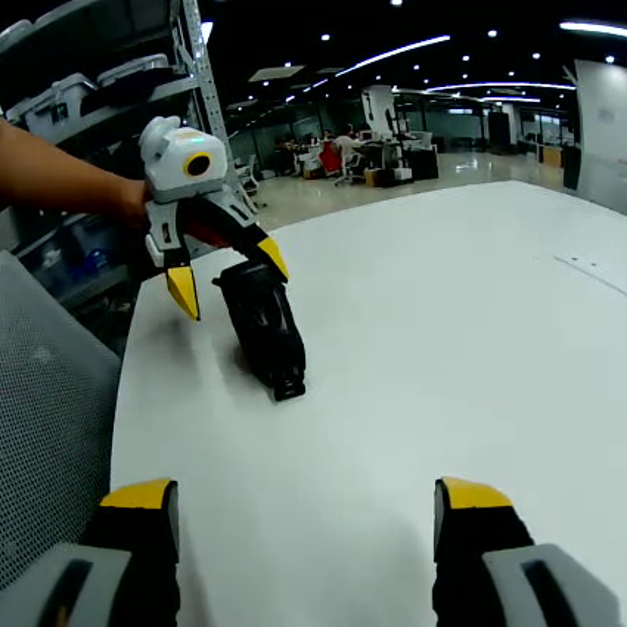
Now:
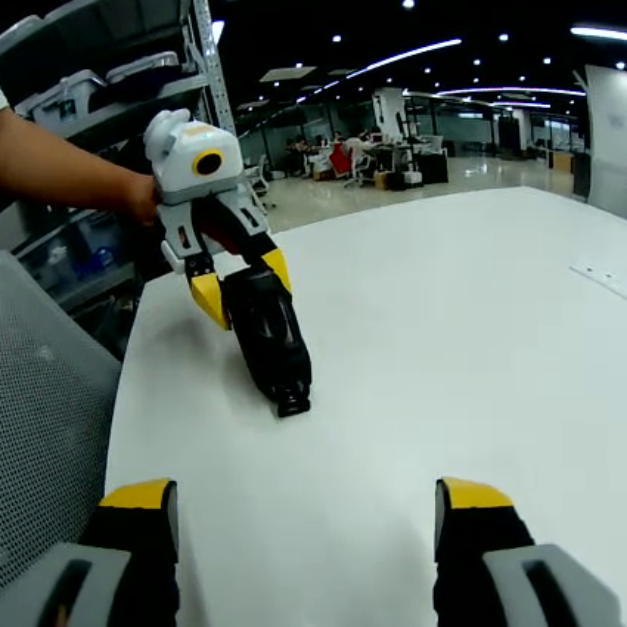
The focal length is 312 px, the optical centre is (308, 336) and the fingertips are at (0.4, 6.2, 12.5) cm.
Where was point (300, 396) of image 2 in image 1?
[295, 379]
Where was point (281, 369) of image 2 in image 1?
[276, 356]
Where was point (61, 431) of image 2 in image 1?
[65, 426]
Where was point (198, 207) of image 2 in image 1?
[184, 206]
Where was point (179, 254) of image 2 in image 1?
[160, 247]
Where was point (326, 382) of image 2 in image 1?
[321, 368]
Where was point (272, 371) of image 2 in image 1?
[267, 357]
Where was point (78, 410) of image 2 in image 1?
[80, 406]
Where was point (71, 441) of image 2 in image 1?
[75, 437]
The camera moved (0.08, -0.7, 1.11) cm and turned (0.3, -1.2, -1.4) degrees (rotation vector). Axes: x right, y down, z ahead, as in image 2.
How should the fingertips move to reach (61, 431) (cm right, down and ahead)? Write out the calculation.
Match in image 1: (65, 426)
Lens distortion: too large to triangulate
Depth ≈ 19.5 cm
Right of the camera ≈ -21.0 cm
Down from the camera ≈ 8.1 cm
From the fingertips = (right, down, depth) − fingertips = (-21.0, 8.1, 19.5) − (0.4, 6.2, 12.5) = (-21.4, 1.9, 7.0) cm
Between the fingers? no
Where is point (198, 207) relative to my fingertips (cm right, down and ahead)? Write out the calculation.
Match in image 1: (184, 206)
Lens distortion: too large to triangulate
Depth ≈ 26.7 cm
Right of the camera ≈ -10.5 cm
Down from the camera ≈ -12.4 cm
From the fingertips = (right, down, depth) − fingertips = (-10.5, -12.4, 26.7) − (0.4, 6.2, 12.5) = (-10.9, -18.6, 14.2) cm
Between the fingers? no
